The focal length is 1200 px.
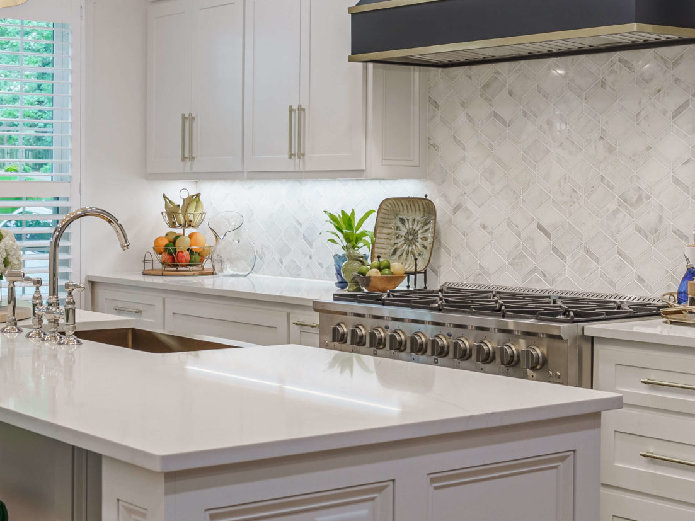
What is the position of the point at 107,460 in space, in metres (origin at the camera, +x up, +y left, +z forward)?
(-0.31, 0.38, 1.89)

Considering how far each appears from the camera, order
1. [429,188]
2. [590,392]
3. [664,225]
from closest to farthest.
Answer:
[590,392] → [664,225] → [429,188]

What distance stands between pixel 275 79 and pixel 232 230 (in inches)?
43.7

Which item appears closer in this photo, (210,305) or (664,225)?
(664,225)

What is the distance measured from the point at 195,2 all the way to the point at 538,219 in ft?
7.32

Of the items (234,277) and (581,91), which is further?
(234,277)

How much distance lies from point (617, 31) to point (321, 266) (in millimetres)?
2300

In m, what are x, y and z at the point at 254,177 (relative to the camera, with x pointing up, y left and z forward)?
(0.39, 0.43, 5.52)

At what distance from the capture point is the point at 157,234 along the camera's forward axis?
6.43 metres

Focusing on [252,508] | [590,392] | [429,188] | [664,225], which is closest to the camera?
[252,508]

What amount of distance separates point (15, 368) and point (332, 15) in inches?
108

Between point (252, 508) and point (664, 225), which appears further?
point (664, 225)

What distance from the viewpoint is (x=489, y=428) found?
84.8 inches

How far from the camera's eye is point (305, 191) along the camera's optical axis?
5.77 m

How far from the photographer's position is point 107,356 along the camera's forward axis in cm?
290

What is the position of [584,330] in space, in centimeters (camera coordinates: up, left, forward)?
(-21, -72, 366)

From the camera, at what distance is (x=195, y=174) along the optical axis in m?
5.91

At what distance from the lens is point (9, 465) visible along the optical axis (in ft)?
9.26

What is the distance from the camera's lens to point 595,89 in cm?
446

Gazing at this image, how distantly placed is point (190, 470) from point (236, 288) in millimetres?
3369

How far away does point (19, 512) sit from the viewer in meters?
2.79

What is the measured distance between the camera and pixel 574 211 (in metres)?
4.55

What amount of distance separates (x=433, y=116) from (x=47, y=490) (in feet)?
9.50
